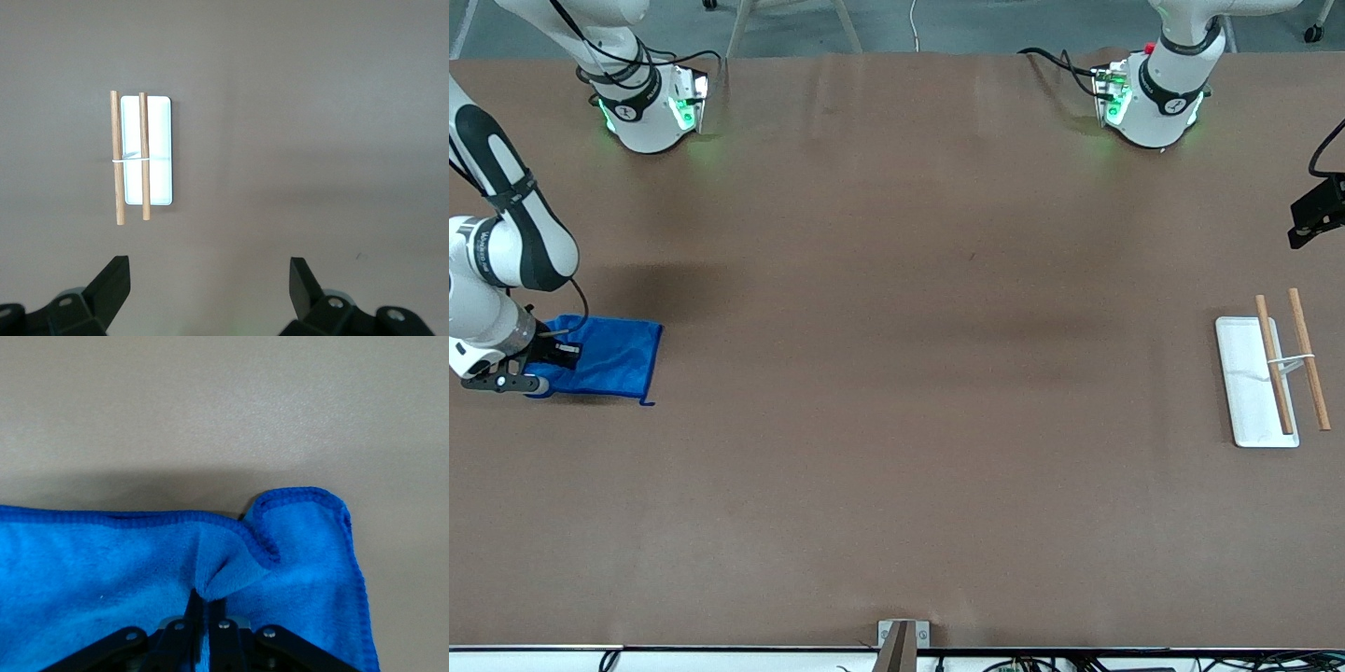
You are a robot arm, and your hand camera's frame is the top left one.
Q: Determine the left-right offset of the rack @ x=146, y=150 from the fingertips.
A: Left by 5.5 in
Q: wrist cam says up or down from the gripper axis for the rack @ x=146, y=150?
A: Up
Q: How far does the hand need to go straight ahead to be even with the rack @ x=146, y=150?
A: 13.7 in
